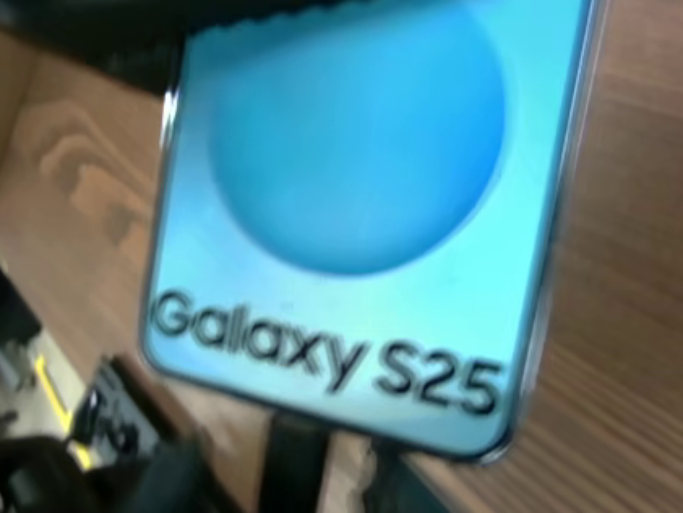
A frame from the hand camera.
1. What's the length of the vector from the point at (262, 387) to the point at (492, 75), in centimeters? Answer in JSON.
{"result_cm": 6.2}
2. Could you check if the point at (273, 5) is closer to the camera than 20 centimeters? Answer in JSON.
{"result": true}
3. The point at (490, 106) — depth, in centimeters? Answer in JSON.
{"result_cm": 8.0}
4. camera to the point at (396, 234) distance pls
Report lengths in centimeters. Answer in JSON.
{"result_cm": 8.4}
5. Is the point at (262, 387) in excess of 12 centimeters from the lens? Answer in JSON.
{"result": false}
